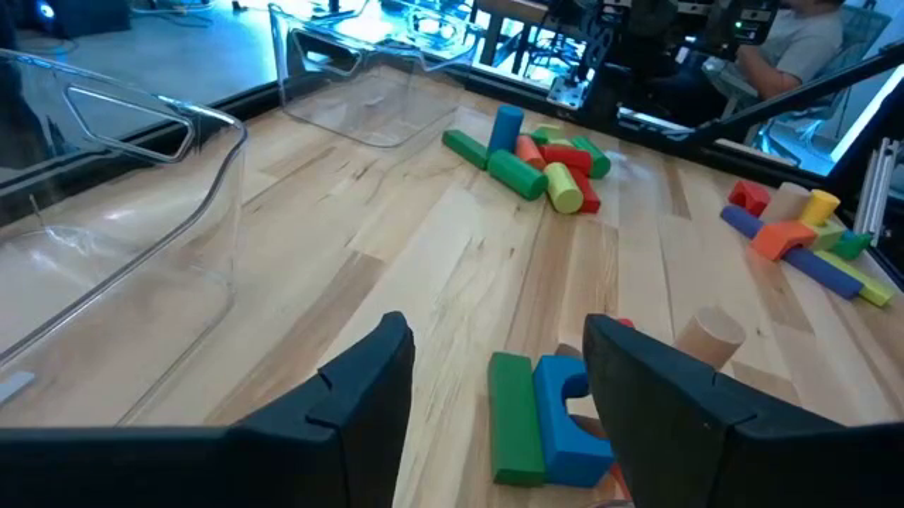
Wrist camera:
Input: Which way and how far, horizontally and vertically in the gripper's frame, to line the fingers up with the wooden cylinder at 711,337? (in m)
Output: 0.137 metres right; 0.077 metres down
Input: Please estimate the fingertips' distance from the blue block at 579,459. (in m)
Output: 0.144 metres
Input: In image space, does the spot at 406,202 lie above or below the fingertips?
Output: above
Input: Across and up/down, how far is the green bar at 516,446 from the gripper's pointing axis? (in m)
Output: 0.020 metres right; 0.112 metres down
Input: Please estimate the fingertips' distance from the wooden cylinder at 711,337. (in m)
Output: 0.207 metres
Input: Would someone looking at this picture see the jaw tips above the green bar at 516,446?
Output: yes
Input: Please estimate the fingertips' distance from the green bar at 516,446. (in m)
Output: 0.144 metres
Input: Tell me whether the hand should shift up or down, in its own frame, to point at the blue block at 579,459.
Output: down
